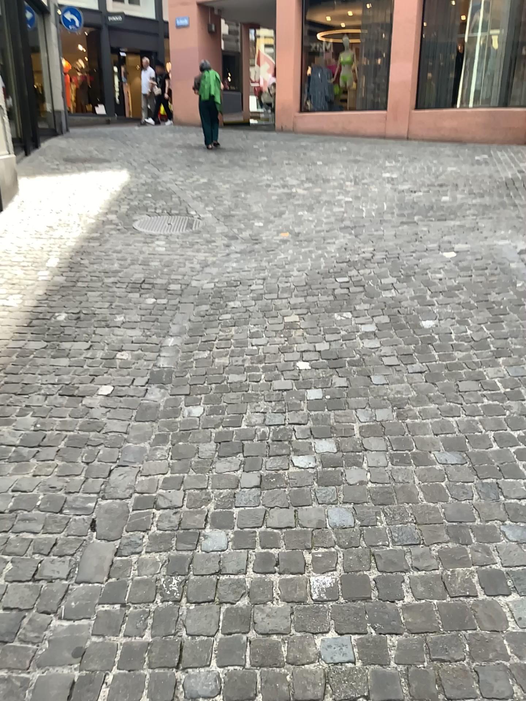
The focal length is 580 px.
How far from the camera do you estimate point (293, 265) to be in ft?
14.6

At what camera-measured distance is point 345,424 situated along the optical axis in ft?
8.41

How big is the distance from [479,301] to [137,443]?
2.30m

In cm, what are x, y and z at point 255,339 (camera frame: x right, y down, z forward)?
(-4, -2, 342)

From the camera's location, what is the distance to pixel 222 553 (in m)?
1.94

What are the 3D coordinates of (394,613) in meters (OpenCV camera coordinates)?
(0.38, 0.78, 1.69)

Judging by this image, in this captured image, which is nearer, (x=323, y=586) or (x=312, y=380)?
(x=323, y=586)

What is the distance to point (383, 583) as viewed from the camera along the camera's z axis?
1785mm

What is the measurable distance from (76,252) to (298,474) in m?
3.45

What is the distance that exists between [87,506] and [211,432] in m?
0.63

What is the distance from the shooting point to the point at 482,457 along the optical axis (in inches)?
90.3

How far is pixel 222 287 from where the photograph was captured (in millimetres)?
4188

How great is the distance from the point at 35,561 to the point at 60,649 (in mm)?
368

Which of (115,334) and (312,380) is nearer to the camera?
(312,380)

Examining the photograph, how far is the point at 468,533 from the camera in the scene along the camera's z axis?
194 centimetres

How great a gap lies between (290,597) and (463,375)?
155 cm

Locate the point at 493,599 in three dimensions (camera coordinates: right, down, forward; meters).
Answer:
(0.68, 0.75, 1.71)

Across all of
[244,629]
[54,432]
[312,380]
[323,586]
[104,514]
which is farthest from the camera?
[312,380]

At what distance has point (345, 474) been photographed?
7.41 ft

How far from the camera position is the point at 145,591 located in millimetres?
1810

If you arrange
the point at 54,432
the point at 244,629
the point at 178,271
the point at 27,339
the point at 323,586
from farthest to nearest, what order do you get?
the point at 178,271, the point at 27,339, the point at 54,432, the point at 323,586, the point at 244,629

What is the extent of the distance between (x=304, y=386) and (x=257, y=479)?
736 millimetres

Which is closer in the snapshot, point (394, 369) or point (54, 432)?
point (54, 432)
